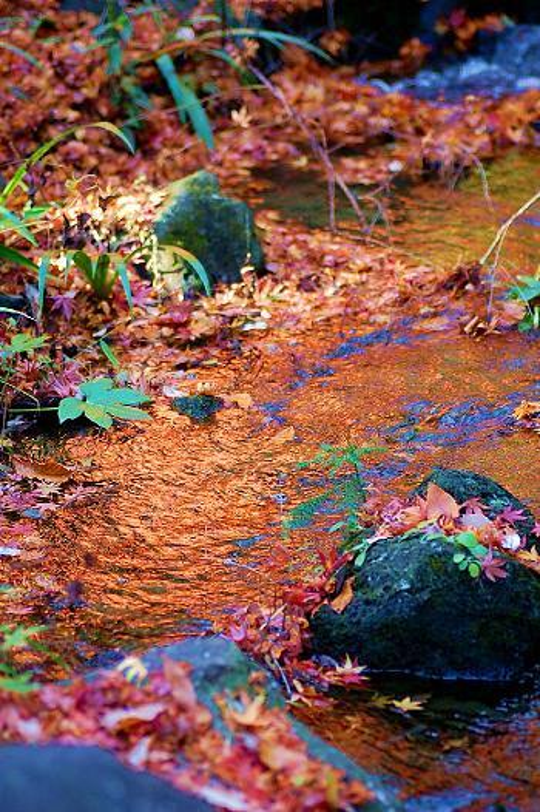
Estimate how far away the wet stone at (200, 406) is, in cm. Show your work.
Edges: (171, 405), (222, 405)
Real span ~ 25.2 cm
Apparent span = 222 - 171 = 51 px
Focal length ~ 1040 px
Distance from the camera = focal length * real span / apparent span = 1040 * 25.2 / 51 = 513.9 cm
